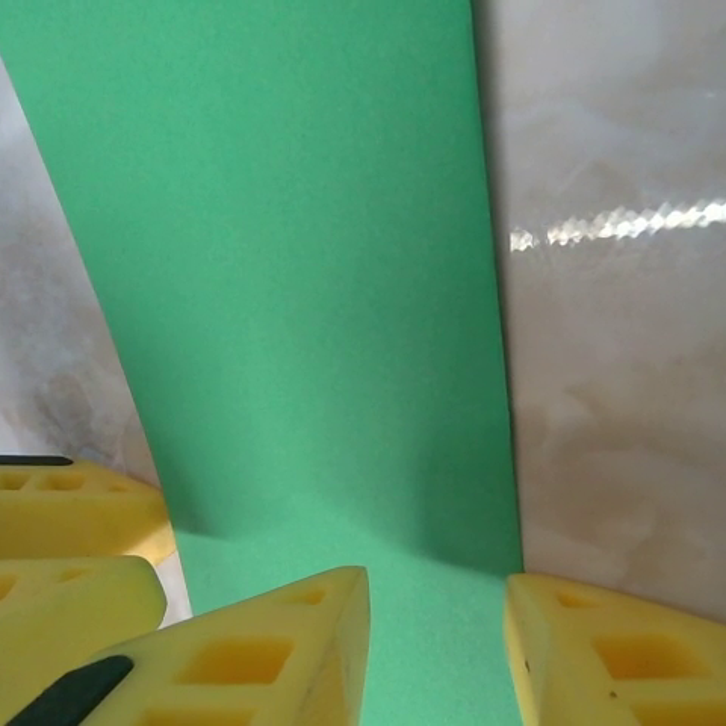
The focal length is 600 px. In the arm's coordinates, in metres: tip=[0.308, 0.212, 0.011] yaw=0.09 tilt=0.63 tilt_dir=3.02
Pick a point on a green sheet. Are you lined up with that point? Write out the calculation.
Green sheet: at (265, 162)
Spot straight below the gripper: (459, 581)
Offset right in the image ≈ -0.034 m
Offset up in the image ≈ 0.064 m
Image right, in the arm's axes = (cos(yaw), sin(yaw)) = (cos(0.09), sin(0.09)) = (0.996, 0.090)
Image up, in the arm's axes = (-sin(yaw), cos(yaw)) = (-0.090, 0.996)
Move = offset right * image right + offset up * image up = -0.034 * (0.996, 0.090) + 0.064 * (-0.090, 0.996) = (-0.040, 0.061) m
Target = tip + move = (0.308, 0.212) + (-0.040, 0.061) = (0.268, 0.273) m
Distance to move = sqrt((-0.040)^2 + 0.061^2) = 0.073 m
Lined up (within 0.02 m)? 0.073 >= 0.02, so no
